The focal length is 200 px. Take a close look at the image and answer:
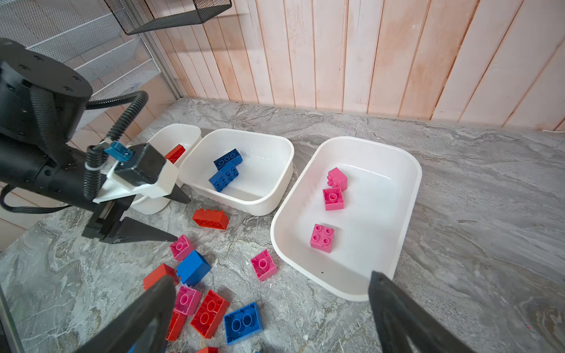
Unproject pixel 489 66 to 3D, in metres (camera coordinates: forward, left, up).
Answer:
(0.359, -0.402, 0.180)

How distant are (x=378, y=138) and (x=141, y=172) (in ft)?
1.48

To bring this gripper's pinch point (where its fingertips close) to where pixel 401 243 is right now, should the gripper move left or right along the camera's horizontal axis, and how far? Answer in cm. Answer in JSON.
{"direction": "right", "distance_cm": 16.4}

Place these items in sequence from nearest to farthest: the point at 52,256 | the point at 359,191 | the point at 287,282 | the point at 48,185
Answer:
1. the point at 48,185
2. the point at 287,282
3. the point at 359,191
4. the point at 52,256

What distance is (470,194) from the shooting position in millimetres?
320

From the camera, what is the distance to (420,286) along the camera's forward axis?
10.39 inches

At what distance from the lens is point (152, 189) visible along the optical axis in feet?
0.64

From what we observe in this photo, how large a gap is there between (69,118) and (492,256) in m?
0.52

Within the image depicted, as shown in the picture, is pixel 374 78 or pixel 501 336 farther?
pixel 374 78

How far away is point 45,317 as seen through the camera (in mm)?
369

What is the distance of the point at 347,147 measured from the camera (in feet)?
1.25

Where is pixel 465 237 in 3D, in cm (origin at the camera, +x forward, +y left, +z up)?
(28.6, -28.7, -8.9)

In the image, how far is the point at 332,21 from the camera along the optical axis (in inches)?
17.04

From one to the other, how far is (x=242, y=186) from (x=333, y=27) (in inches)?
15.43

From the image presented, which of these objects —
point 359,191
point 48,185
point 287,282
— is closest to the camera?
point 48,185

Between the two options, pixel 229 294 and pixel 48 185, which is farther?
pixel 229 294

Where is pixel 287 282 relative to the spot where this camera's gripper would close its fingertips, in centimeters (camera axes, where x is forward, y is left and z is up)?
(21.2, -3.1, -11.0)

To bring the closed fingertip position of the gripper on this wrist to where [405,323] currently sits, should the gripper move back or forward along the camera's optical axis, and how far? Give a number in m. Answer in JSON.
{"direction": "back", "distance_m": 0.023}

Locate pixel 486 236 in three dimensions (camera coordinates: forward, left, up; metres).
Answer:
(0.281, -0.310, -0.086)

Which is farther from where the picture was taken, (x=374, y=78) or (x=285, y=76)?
(x=285, y=76)

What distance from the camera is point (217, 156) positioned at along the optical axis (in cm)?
51.9

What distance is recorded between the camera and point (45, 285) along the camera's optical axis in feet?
1.36

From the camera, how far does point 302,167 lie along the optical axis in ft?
1.45

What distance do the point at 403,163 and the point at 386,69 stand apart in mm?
236

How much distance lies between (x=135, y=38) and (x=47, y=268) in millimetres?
687

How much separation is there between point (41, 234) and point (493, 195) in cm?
98.3

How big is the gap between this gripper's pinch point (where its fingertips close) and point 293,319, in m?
0.23
